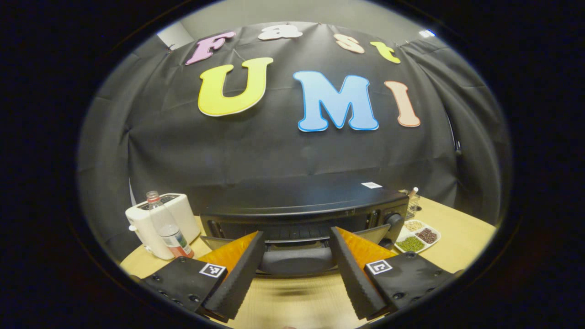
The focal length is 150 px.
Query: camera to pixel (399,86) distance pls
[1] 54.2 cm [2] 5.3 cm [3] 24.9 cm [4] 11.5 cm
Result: [1]
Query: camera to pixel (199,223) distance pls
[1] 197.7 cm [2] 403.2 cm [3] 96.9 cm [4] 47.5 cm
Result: [4]
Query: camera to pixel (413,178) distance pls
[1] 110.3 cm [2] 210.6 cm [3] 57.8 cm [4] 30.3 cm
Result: [3]
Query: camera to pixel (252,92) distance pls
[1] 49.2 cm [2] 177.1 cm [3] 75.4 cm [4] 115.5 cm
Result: [1]
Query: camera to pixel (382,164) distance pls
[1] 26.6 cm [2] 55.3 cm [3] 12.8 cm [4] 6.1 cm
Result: [2]
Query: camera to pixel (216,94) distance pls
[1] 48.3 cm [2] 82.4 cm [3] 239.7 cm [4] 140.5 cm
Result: [1]
